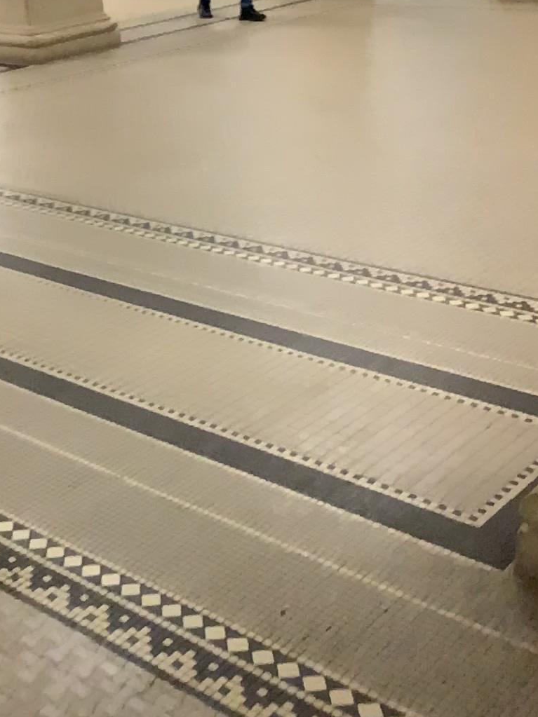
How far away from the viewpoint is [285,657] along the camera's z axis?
2.25 meters

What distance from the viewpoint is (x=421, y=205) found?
15.9ft

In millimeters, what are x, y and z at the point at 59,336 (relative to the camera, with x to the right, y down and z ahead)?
(-708, -75, 3758)

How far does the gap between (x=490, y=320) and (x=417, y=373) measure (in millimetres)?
471

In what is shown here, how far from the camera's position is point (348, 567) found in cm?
252

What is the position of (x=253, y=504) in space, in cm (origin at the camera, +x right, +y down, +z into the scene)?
(-4, 36, 278)

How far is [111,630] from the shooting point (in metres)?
2.33

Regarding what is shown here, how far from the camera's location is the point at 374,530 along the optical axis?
2.66 metres

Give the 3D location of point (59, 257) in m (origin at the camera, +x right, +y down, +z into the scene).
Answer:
(-0.84, -0.41, 4.45)

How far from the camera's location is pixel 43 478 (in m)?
2.91

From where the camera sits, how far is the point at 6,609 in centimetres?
240

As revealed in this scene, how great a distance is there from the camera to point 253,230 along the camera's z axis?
4655 mm

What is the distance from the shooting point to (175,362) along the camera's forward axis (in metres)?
3.55
